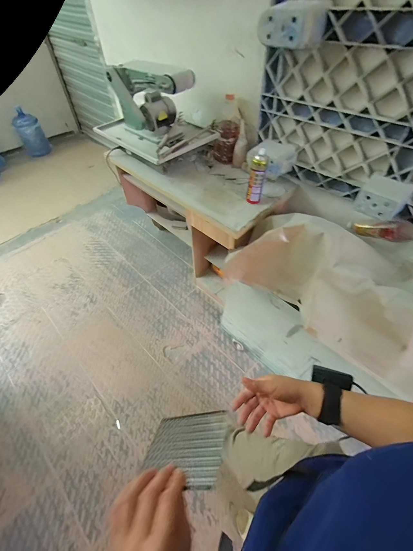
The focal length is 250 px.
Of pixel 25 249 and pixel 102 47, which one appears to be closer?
pixel 102 47

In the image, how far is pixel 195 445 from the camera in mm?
336

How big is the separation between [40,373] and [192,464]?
1410 mm

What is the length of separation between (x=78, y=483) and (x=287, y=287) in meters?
1.242

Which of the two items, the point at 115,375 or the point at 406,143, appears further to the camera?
the point at 115,375

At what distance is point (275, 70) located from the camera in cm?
92.0

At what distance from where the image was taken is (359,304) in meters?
0.774

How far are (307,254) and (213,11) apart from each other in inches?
40.13

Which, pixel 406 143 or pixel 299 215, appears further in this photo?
pixel 299 215

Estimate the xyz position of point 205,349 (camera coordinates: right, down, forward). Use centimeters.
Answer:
(-0.6, 42.7, 141.9)

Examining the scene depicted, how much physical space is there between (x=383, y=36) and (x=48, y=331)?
6.348 feet

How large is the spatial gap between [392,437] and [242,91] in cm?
131.8

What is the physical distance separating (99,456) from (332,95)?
5.666 ft

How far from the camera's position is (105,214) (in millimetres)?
2044

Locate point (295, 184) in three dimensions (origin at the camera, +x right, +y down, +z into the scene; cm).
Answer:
(40.8, -42.0, 113.5)

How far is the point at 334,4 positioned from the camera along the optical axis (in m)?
0.738

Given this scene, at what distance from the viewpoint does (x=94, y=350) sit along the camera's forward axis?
4.685 feet

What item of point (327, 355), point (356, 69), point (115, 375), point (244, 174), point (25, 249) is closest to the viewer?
point (356, 69)

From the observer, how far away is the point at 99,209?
2.185 metres

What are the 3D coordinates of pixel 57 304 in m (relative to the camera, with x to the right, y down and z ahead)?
(-0.964, 0.185, 1.602)

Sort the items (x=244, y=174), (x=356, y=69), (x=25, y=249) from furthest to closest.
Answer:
(x=25, y=249) → (x=244, y=174) → (x=356, y=69)

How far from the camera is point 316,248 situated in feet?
2.903

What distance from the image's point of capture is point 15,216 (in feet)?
6.694
